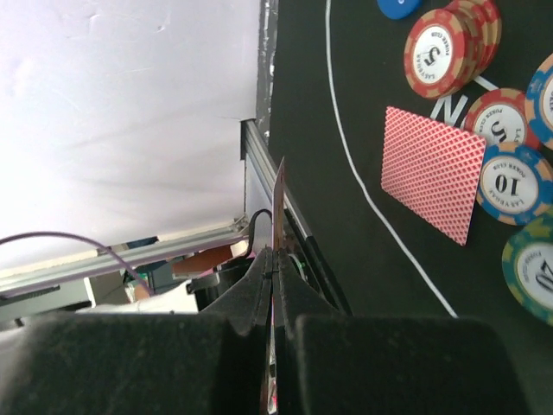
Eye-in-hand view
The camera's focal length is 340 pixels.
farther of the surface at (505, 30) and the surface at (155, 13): The surface at (155, 13).
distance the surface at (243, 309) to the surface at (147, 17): 48 centimetres.
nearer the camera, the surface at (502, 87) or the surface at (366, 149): The surface at (502, 87).
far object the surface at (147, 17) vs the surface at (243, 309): The surface at (147, 17).
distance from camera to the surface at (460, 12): 15 centimetres.
